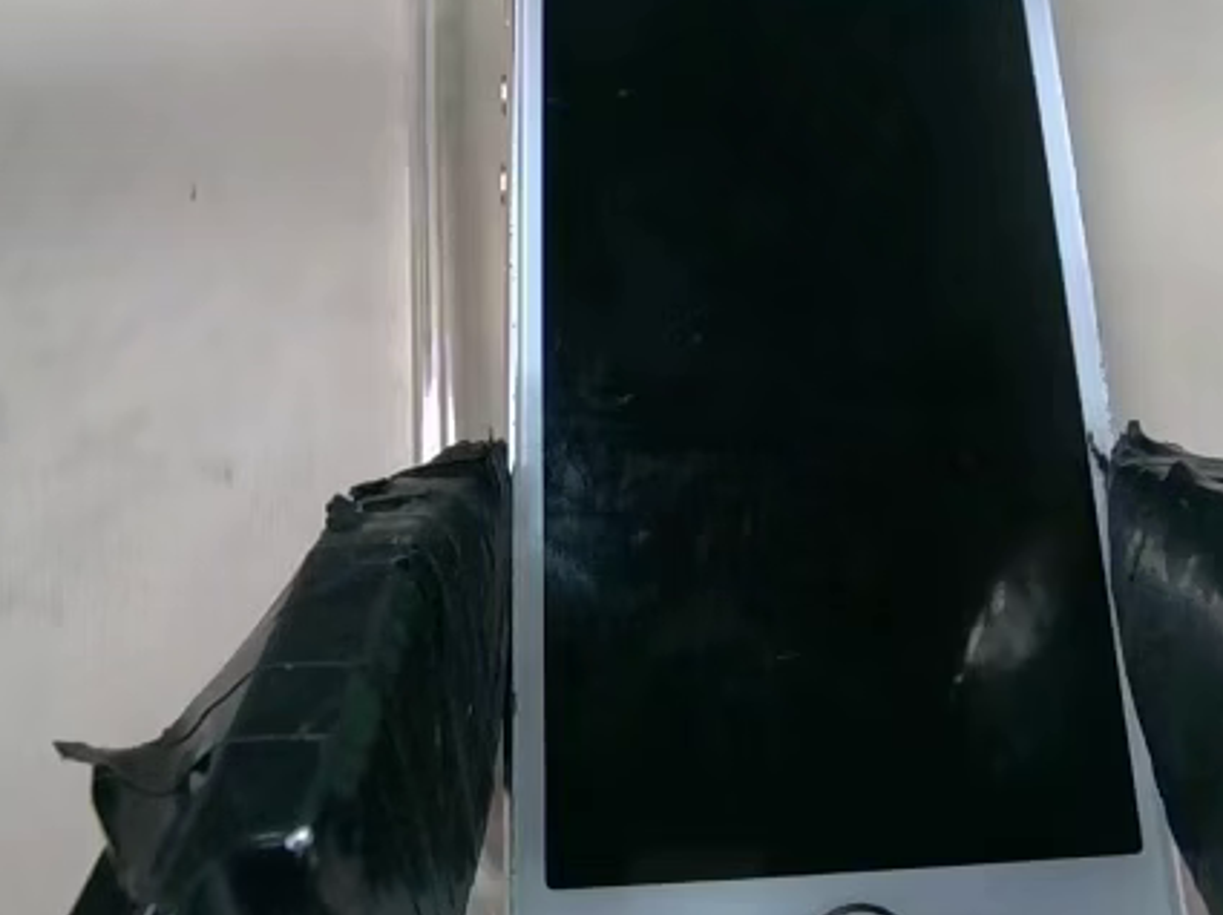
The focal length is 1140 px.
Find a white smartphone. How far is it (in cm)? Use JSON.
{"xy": [838, 835], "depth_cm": 9.2}
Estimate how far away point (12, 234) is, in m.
0.113
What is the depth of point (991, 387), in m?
0.105
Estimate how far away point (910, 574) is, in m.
0.098
